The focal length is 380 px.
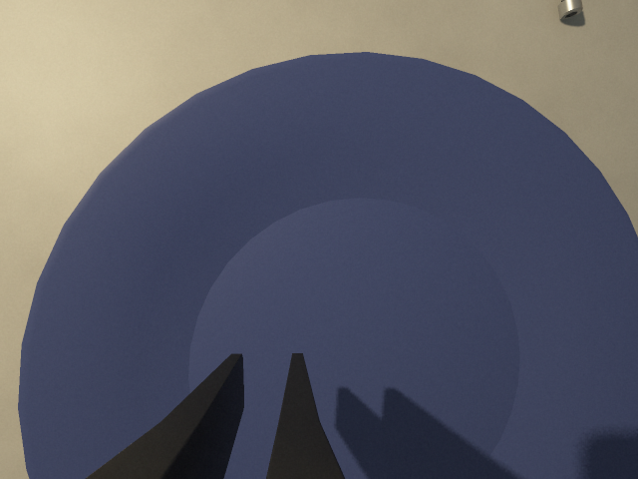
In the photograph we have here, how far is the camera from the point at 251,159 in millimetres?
156

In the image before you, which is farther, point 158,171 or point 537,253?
point 537,253

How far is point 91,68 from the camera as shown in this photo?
160mm

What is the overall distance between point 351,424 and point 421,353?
0.146 ft

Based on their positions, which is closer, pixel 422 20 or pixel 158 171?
pixel 158 171

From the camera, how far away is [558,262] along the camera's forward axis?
173 mm

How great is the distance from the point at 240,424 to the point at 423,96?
0.159 m

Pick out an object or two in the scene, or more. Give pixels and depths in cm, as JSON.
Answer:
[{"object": "plate", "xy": [354, 264], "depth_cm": 17.0}]

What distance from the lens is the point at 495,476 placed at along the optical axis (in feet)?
0.584

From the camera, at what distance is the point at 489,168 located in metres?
0.167

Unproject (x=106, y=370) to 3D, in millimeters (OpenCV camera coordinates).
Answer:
(-83, 51, 150)

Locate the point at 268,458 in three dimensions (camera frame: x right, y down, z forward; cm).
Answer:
(-2.2, 9.6, 16.8)

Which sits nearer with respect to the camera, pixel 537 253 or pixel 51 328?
pixel 51 328

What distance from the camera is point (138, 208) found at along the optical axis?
5.76 inches

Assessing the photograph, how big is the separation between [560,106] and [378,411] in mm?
168

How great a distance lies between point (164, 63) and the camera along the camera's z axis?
6.43 inches

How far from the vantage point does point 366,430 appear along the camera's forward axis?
172 mm

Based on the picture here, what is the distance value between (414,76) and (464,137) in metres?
0.033
